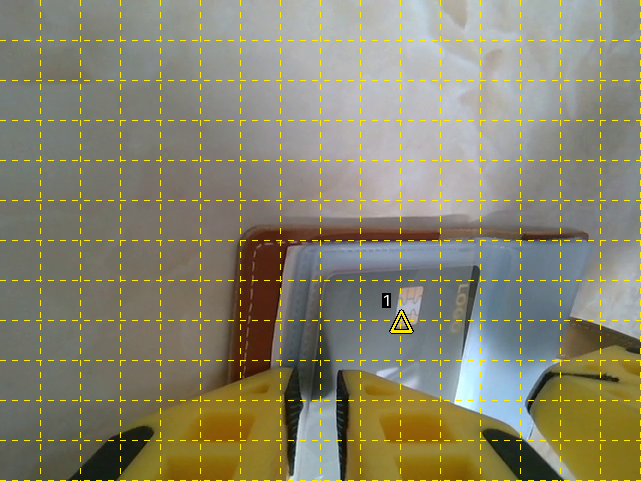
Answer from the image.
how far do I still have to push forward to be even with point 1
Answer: 0.8 inches
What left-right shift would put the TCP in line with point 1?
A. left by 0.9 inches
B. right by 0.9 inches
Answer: B.
